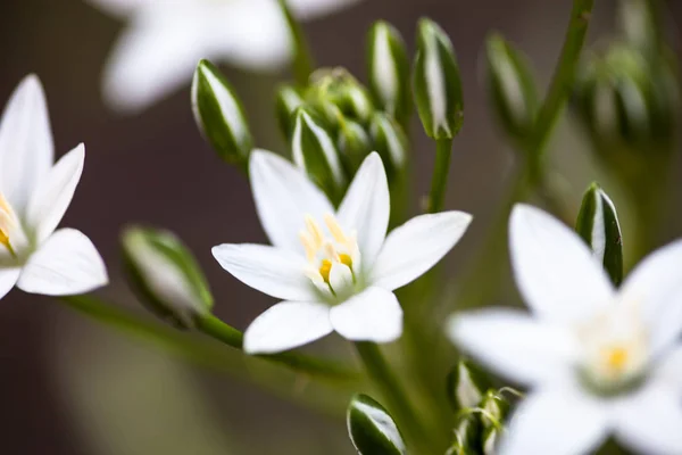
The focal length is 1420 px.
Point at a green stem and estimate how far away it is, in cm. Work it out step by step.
Location: (196, 346)
Opposite edges: (61, 300), (357, 375)
Span in pixels = √((357 − 61)² + (375 − 300)²) = 305 px
Real span ≈ 4.2 cm
Distance = focal length × real span ÷ span in pixels = 1420 × 4.2 ÷ 305 = 19.6 cm
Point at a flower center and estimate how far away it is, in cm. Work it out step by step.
Location: (615, 350)
Opposite edges: (607, 394), (624, 303)
Span in pixels = √((624 − 607)² + (394 − 303)²) = 93 px
Real span ≈ 1.1 cm
Distance = focal length × real span ÷ span in pixels = 1420 × 1.1 ÷ 93 = 16.8 cm
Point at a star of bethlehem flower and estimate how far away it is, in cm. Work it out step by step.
Location: (331, 257)
Opposite edges: (229, 271), (463, 232)
Span in pixels = √((463 − 229)² + (271 − 232)²) = 237 px
Real span ≈ 3.0 cm
Distance = focal length × real span ÷ span in pixels = 1420 × 3.0 ÷ 237 = 18.0 cm
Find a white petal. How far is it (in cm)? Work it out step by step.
Location: (515, 345)
Opposite edges: (448, 324), (572, 361)
Span in pixels = √((572 − 448)² + (361 − 324)²) = 129 px
Real span ≈ 1.4 cm
Distance = focal length × real span ÷ span in pixels = 1420 × 1.4 ÷ 129 = 15.4 cm
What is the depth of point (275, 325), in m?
0.17
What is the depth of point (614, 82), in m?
0.22
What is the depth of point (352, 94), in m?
0.20
